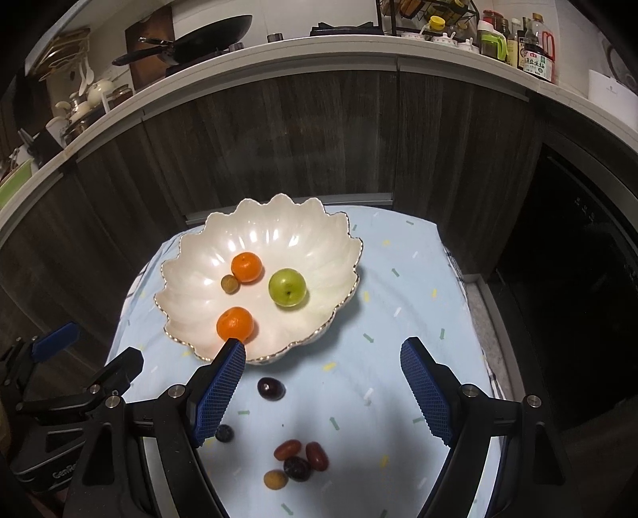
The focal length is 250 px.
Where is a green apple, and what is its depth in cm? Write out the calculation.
Location: (286, 285)
Opposite edges: (281, 269), (293, 306)
Size in the image = √((293 − 281)² + (306 − 269)²) = 39 px
Actual size ≈ 4.7 cm
Distance from the camera = focal length × actual size / size in the image = 250 × 4.7 / 39 = 30.1 cm
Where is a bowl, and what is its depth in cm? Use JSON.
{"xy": [289, 234], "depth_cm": 39.3}
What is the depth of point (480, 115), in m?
0.388
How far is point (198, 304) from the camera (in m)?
0.327
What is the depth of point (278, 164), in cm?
52.2
